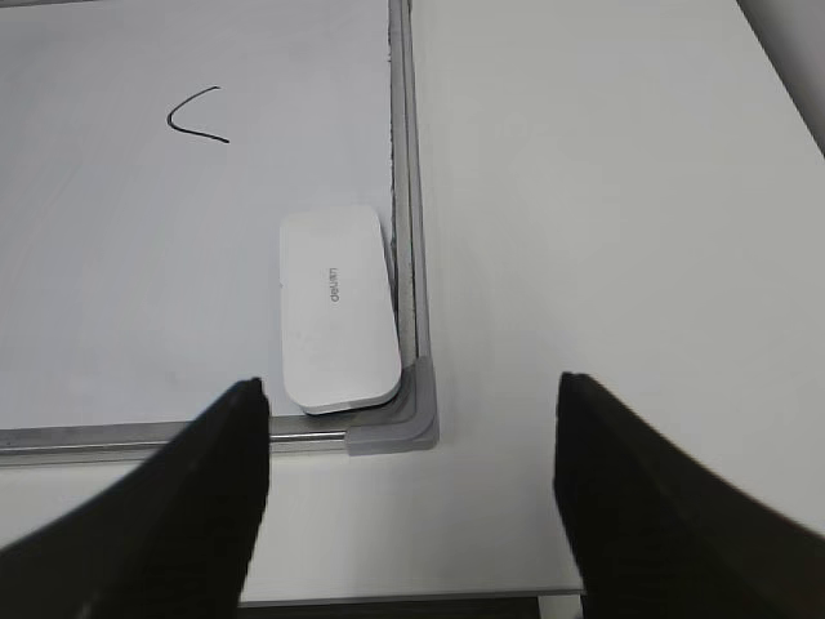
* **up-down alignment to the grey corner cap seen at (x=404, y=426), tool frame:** down: 129 millimetres
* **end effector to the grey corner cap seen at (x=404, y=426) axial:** 169 millimetres
